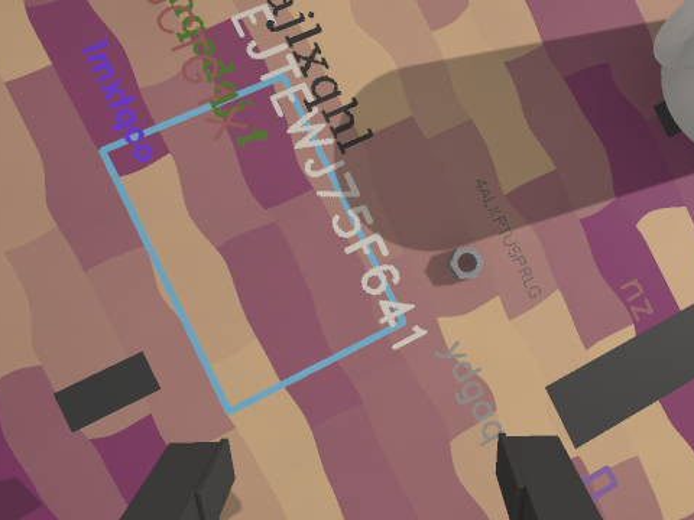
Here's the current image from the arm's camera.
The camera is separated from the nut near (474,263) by 18.0cm.
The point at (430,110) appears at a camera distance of 18.8cm.
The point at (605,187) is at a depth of 18.8cm.
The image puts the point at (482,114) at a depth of 18.8cm.
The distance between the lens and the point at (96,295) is 17.8cm.
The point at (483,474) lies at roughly 17.8cm from the camera.
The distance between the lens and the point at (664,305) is 18.5cm.
